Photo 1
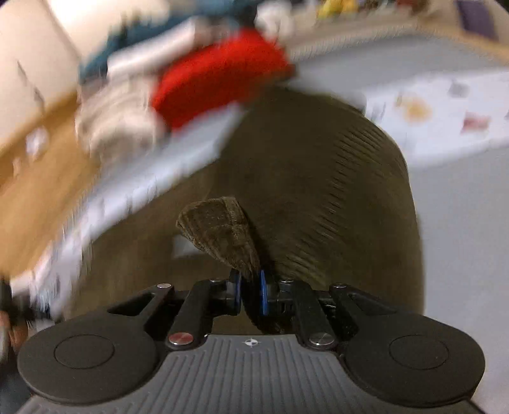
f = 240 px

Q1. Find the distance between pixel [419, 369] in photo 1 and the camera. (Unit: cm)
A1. 3.7cm.

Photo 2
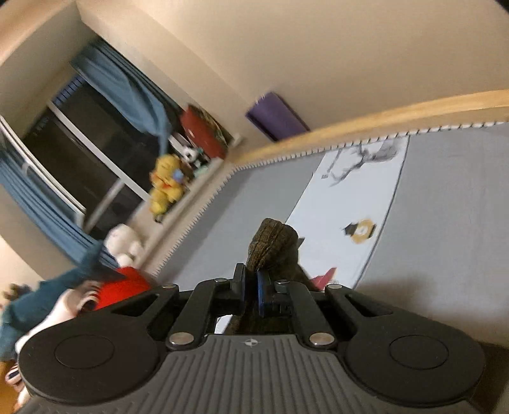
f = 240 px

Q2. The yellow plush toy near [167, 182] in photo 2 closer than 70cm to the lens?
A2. No.

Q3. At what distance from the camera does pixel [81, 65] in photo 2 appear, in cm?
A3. 149.4cm.

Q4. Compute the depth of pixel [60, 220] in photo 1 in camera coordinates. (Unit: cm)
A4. 96.0cm.

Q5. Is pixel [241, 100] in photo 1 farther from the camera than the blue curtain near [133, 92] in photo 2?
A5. No.

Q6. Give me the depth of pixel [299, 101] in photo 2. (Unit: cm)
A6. 122.3cm.

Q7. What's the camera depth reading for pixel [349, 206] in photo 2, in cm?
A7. 53.0cm.

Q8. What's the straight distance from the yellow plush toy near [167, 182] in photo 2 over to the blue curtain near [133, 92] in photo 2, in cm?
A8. 90.1cm.

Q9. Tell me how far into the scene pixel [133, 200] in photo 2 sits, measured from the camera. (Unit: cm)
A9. 206.4cm.

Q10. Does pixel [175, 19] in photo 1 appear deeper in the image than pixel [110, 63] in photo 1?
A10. No.

